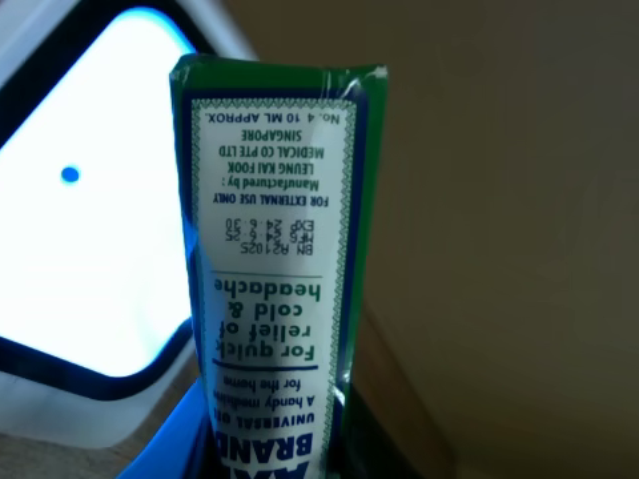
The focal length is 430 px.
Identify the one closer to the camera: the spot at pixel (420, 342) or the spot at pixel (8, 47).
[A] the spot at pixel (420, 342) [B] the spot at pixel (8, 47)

[B] the spot at pixel (8, 47)

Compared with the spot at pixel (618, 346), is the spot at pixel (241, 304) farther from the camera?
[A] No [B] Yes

[A] No

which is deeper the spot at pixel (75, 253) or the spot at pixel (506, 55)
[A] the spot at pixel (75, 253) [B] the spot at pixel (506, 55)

[B] the spot at pixel (506, 55)

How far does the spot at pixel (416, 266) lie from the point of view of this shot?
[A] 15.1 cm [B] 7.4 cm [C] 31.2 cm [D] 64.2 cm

[C] 31.2 cm

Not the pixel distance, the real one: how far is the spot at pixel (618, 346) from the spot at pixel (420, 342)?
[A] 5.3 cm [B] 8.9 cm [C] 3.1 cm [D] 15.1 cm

[D] 15.1 cm

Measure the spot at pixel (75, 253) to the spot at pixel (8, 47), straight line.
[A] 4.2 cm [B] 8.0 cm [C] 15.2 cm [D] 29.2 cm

[A] 4.2 cm

